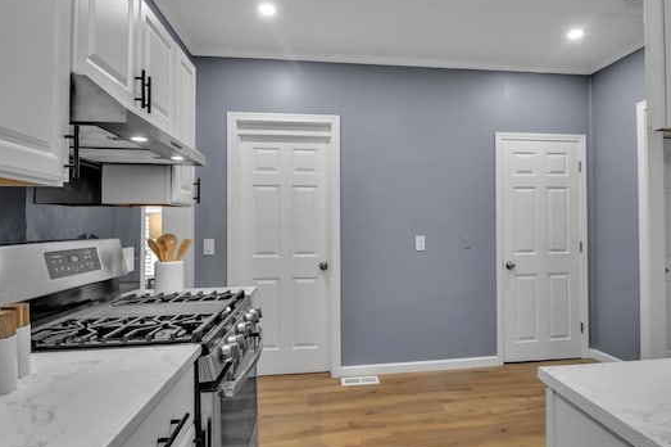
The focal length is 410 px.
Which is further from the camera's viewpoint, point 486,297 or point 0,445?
point 486,297

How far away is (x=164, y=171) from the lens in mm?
2111

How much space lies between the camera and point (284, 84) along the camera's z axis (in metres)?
3.45

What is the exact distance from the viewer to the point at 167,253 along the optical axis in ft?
7.72

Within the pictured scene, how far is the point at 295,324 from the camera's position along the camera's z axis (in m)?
3.45

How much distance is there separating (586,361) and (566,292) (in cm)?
64

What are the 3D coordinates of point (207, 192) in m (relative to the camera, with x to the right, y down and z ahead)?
(-1.01, -0.25, 3.37)

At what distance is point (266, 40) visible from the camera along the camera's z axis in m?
3.22

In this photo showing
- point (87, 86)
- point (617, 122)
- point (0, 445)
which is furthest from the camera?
point (617, 122)

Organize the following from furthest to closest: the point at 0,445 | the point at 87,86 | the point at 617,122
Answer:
1. the point at 617,122
2. the point at 87,86
3. the point at 0,445

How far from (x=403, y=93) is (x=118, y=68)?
8.09ft

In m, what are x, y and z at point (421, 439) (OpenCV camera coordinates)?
(0.50, 1.25, 2.31)

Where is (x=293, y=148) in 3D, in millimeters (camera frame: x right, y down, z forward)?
(-345, -625, 3493)

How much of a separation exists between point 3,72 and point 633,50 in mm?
3932

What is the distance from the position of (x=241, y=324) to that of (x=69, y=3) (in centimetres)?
113

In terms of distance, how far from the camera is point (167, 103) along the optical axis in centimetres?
207

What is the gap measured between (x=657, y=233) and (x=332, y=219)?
2246mm

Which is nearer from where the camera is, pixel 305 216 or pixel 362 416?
pixel 362 416

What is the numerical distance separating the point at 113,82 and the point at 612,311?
152 inches

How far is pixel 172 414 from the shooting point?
1.04m

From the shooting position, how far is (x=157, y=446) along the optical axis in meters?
0.93

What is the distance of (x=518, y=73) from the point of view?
3615mm
